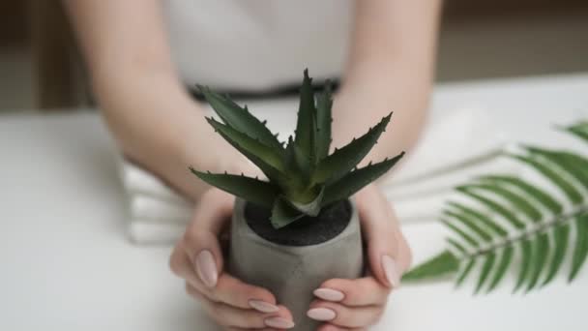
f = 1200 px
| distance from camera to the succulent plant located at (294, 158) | 75.4 centimeters. |
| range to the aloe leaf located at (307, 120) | 76.8 centimeters. |
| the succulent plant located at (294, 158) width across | 12.5 centimeters. |
